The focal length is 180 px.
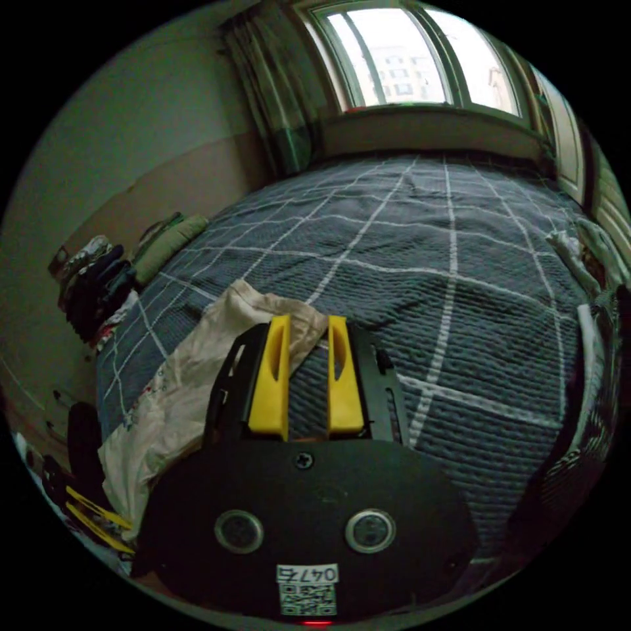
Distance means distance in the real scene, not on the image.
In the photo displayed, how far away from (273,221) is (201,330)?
18.61 inches

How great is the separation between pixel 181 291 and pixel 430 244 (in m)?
0.659

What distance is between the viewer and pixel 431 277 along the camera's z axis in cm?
25.8

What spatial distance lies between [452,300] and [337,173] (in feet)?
3.483

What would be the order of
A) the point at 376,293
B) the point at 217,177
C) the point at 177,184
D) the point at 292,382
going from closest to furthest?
the point at 292,382 < the point at 376,293 < the point at 177,184 < the point at 217,177

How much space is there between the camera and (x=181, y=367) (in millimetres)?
261

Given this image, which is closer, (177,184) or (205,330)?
(205,330)

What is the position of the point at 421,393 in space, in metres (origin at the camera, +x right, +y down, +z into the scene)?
(0.112, 0.079, 0.171)

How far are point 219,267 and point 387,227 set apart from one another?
0.459 m

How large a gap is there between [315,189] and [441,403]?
0.919 metres

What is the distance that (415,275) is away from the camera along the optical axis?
27.2cm

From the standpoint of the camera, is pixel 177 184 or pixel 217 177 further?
pixel 217 177

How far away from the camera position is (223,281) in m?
0.414

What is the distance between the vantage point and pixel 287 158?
48.52 inches

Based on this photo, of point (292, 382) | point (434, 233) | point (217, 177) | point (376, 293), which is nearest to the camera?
point (292, 382)

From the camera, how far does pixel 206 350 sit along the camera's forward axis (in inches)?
10.55

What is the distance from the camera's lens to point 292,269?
0.364 m

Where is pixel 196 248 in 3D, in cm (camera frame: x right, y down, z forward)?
(-55.6, -32.7, 70.9)

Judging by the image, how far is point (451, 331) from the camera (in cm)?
20.0

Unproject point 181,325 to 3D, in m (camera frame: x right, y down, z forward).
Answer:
(-0.315, 0.012, 0.359)

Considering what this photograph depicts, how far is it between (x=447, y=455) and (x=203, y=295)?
0.529m

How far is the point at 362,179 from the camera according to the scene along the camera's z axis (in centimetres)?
68.8

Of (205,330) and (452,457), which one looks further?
(205,330)
